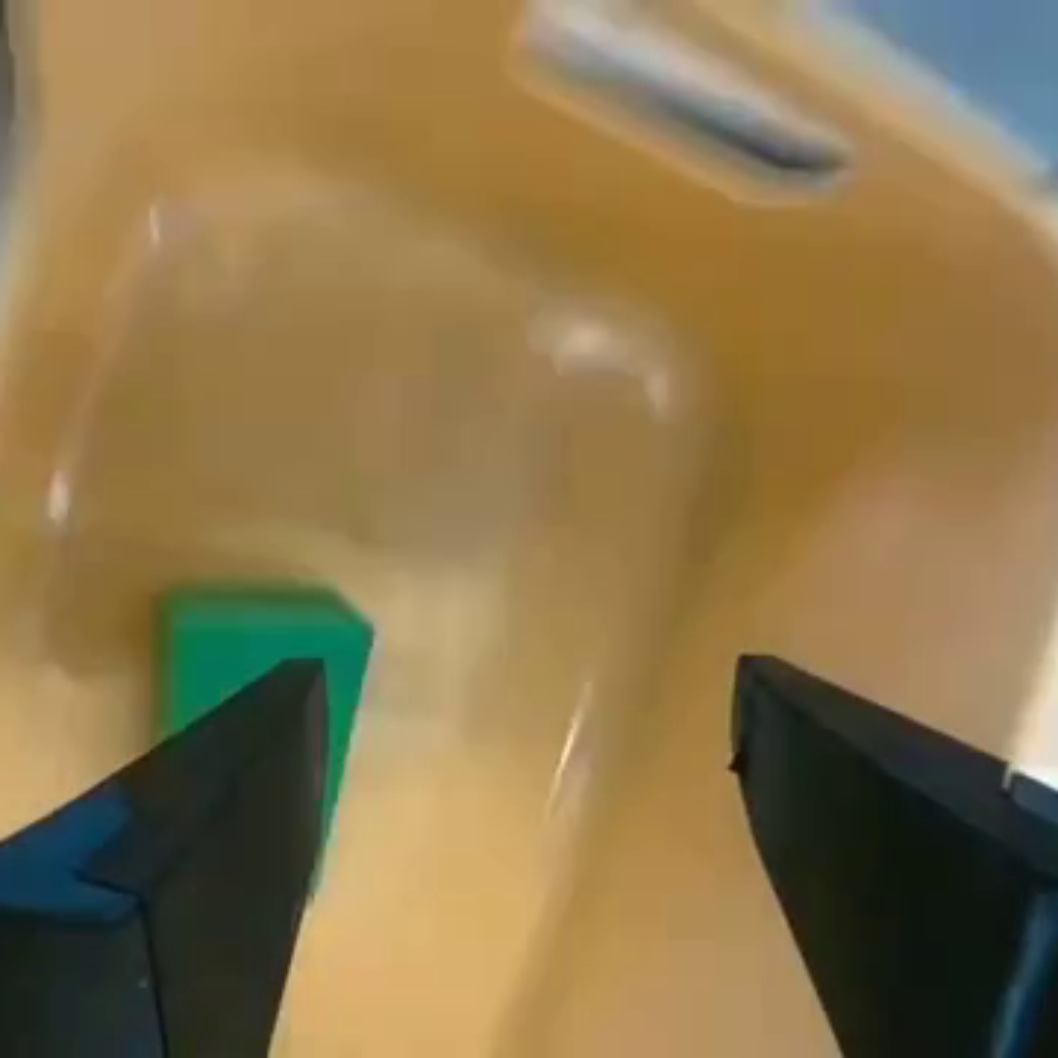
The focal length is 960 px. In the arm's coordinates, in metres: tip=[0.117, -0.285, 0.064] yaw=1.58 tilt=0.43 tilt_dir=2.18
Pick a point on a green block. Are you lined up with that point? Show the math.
Green block: at (239, 627)
Spot straight below the gripper: (372, 591)
Error right in the image ≈ -0.026 m
Error up in the image ≈ 0.000 m
Image right, in the arm's axes = (cos(yaw), sin(yaw)) = (cos(1.58), sin(1.58)) = (-0.009, 1.000)
Image up, in the arm's axes = (-sin(yaw), cos(yaw)) = (-1.000, -0.009)
Move = error right × image right + error up × image up = -0.026 × (-0.009, 1.000) + 0.000 × (-1.000, -0.009) = (0.000, -0.026) m
Goal = tip + move = (0.117, -0.285) + (0.000, -0.026) = (0.117, -0.311) m
Length of the move = √(0.000² + (-0.026)²) = 0.026 m
Lined up (within 0.02 m)? 0.026 ≥ 0.02, so no
